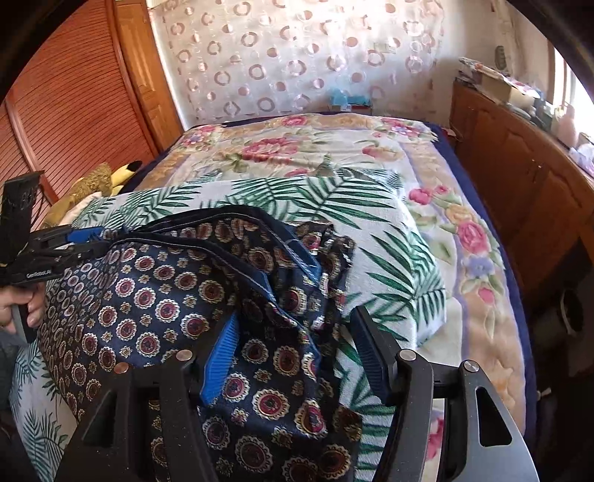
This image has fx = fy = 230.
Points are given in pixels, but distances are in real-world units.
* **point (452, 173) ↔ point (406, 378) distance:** 32.3 in
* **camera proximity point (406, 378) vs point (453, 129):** Point (406, 378)
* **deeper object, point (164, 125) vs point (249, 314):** Point (164, 125)
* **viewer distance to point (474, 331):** 12.6 in
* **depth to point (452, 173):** 25.1 in
